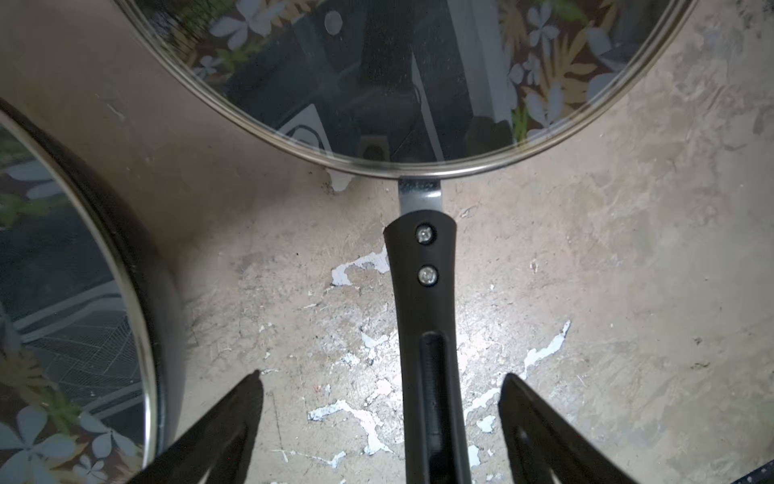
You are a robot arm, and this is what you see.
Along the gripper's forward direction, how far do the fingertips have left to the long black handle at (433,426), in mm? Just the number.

9

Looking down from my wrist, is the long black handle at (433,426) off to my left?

no

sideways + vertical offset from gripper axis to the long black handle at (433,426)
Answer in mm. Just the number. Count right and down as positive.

22, 34

